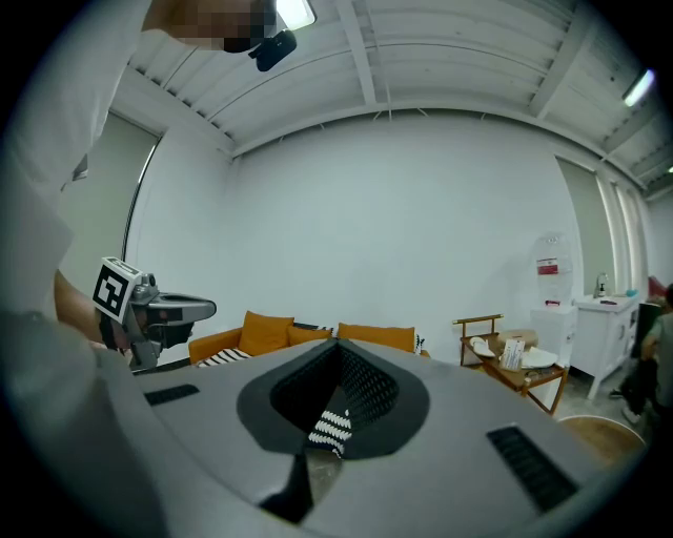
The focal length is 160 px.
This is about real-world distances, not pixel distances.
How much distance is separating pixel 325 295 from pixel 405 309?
65.4 centimetres

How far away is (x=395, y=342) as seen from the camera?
0.956 meters

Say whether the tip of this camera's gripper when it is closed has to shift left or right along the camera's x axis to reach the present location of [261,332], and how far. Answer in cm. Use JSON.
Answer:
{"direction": "left", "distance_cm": 67.8}

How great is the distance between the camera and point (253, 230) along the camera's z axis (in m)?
1.646

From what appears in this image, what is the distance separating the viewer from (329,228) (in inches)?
54.32

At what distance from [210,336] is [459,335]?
206.6 centimetres

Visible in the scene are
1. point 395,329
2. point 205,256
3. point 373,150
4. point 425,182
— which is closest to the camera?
point 395,329

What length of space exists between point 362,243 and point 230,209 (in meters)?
1.816

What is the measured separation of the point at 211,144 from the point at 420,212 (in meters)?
2.731

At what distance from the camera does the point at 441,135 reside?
1.151m

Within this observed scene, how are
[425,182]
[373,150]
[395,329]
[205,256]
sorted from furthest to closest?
1. [205,256]
2. [373,150]
3. [425,182]
4. [395,329]

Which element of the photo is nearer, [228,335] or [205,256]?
[228,335]

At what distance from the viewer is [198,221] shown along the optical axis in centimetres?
151.1

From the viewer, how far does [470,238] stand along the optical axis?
103.2 cm

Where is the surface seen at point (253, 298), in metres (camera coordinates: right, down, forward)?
(-0.901, 0.376, 1.546)

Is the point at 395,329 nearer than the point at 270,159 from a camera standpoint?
Yes

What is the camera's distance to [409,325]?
1.111 meters

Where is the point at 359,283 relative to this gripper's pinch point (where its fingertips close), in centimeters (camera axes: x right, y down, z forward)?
(16.7, 10.4, 114.9)

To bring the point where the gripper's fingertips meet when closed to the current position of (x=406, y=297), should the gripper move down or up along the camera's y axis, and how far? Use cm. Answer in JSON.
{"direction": "down", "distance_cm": 20.9}

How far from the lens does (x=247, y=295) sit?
1.578 m

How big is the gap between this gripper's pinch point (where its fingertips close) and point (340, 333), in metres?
1.115

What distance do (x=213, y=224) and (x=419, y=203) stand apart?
2.360 metres

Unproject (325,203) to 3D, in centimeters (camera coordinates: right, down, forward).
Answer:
(-12.6, -55.9, 141.8)

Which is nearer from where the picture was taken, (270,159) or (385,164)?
(385,164)

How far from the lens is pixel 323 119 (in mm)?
1384

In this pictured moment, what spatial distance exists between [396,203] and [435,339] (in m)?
1.133

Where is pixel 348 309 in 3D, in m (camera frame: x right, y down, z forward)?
(0.078, 0.373, 1.258)
